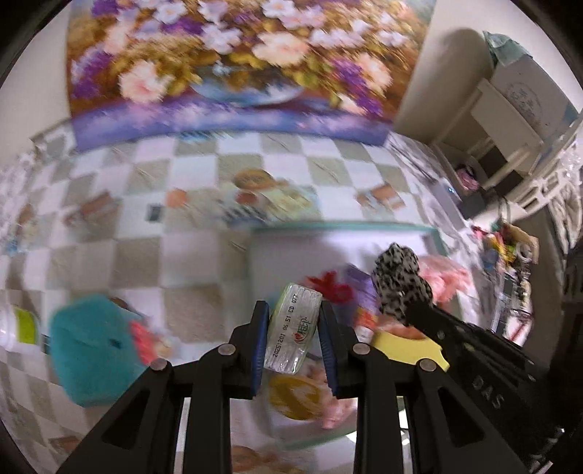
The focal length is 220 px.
does pixel (236,361) exceed 2.9 centimetres in distance from the camera
(yes/no)
Yes.
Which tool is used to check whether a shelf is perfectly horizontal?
A spirit level
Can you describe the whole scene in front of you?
I'm looking down at a table with a checked, floral covering, and my dark gripper fingers are around a small item with a pale, patterned surface. Below it is a light-coloured tray holding a mix of colourful things, with a teal container off to the left. A picture of flowers stands along the back, and more clutter sits to the right.
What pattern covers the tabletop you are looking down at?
A checked pattern with flowers
